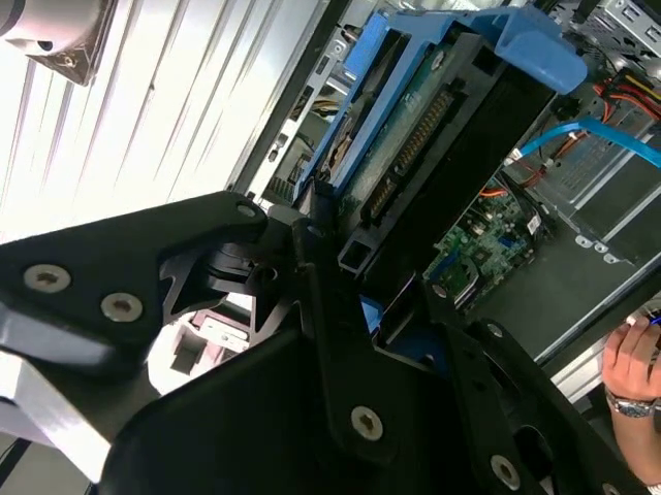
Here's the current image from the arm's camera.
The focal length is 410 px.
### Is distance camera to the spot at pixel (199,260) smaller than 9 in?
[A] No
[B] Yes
[B] Yes

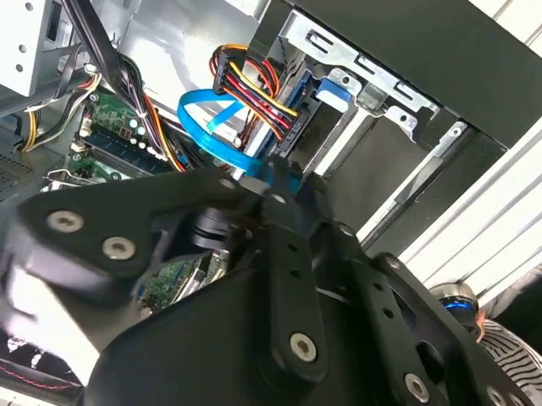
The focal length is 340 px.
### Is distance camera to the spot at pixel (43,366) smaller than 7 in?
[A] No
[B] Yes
[A] No

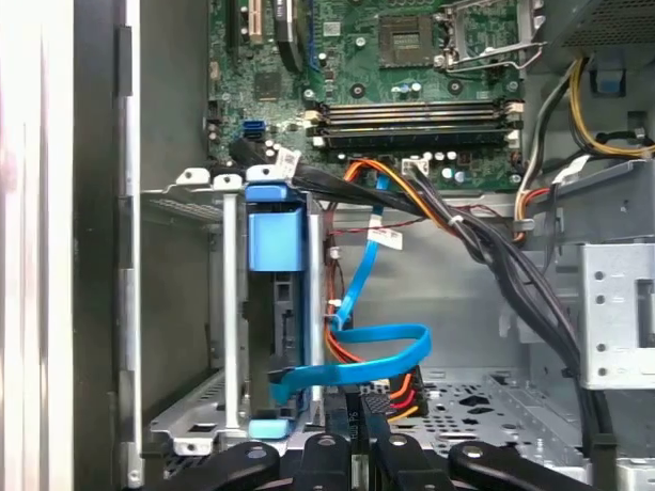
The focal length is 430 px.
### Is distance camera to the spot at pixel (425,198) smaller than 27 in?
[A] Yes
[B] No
[A] Yes

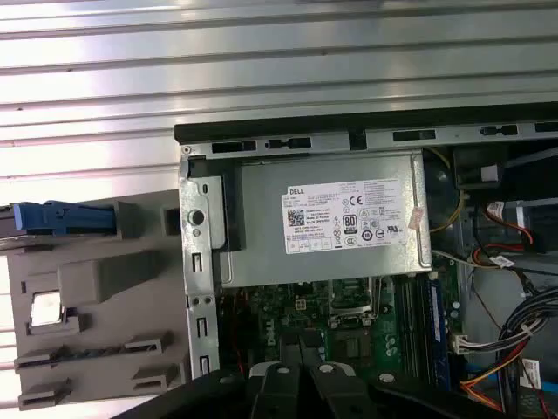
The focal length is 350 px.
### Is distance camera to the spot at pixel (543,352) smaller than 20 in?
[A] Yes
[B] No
[A] Yes

